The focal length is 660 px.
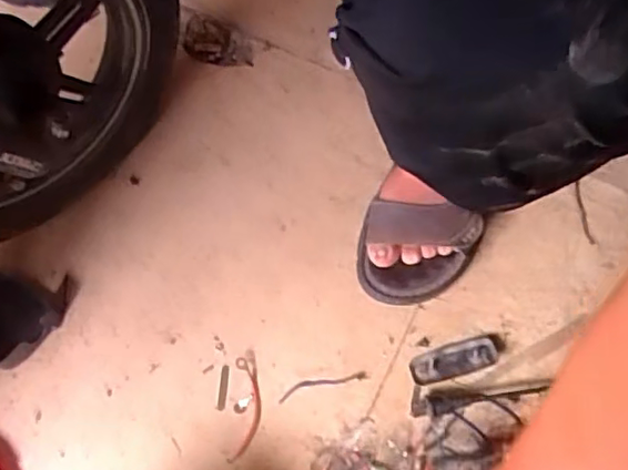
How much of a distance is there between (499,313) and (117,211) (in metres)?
0.43

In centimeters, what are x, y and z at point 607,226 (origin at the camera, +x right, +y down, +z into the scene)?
(31.1, -0.9, 70.1)

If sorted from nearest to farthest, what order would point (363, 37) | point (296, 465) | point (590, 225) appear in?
point (363, 37) → point (296, 465) → point (590, 225)

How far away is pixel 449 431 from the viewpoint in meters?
0.63

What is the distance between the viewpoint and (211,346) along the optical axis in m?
0.68

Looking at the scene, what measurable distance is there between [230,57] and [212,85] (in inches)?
1.71

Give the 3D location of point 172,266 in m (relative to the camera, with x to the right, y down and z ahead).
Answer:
(-0.151, 0.034, 0.708)

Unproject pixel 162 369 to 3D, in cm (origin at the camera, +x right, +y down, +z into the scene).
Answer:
(-15.3, 13.6, 67.0)

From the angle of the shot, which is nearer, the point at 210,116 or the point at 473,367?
the point at 473,367

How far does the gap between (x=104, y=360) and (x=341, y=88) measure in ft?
1.30

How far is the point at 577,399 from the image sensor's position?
366mm

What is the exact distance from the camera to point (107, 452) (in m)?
0.64

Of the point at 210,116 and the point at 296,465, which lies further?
the point at 210,116

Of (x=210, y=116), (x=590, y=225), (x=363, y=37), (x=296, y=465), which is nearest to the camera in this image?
(x=363, y=37)

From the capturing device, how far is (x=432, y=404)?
61.3 cm

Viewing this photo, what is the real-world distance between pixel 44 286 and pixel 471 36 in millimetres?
594

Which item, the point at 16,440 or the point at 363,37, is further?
the point at 16,440

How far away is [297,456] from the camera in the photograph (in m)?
0.64

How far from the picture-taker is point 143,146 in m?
0.76

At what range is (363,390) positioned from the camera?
0.65 metres

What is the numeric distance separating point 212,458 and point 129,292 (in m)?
0.19

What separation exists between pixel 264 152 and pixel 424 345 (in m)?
0.28

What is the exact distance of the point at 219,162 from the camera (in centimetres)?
75.5
